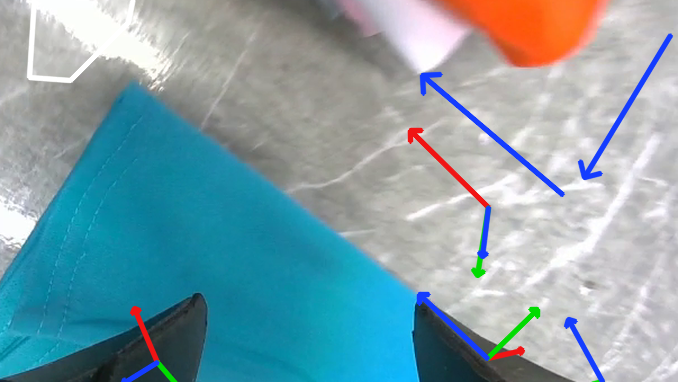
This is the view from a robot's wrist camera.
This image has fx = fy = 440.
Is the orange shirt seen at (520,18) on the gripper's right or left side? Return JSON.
{"result": "right"}
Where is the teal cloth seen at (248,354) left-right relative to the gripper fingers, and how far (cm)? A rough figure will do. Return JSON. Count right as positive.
{"right_cm": -3}
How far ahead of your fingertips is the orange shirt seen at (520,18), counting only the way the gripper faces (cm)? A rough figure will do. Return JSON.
{"result_cm": 7}
